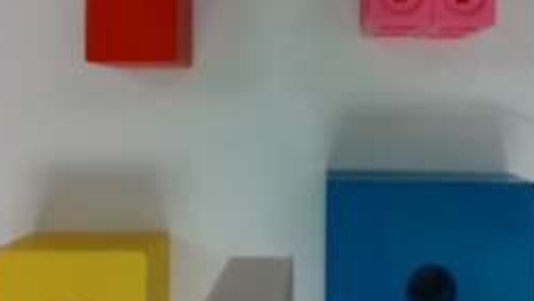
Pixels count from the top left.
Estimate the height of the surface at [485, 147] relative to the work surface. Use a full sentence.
Measured up from the work surface, the surface at [485, 147] is at 0.0 inches.

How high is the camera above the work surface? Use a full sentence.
The lens's height over the work surface is 9.4 inches.

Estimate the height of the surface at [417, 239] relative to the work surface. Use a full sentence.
The surface at [417, 239] is 1.2 inches above the work surface.

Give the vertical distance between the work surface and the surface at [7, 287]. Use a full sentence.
The surface at [7, 287] is 1.2 inches above the work surface.

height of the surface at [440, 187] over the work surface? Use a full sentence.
Relative to the work surface, the height of the surface at [440, 187] is 1.2 inches.

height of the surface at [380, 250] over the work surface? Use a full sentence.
Measured up from the work surface, the surface at [380, 250] is at 1.2 inches.

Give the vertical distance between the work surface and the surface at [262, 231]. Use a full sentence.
Measured up from the work surface, the surface at [262, 231] is at 0.0 inches.

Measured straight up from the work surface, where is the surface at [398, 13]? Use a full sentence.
Relative to the work surface, the height of the surface at [398, 13] is 1.4 inches.

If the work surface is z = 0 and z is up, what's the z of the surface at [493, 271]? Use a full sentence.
Measured up from the work surface, the surface at [493, 271] is at 1.2 inches.

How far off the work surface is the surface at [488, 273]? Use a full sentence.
Relative to the work surface, the height of the surface at [488, 273] is 1.2 inches.

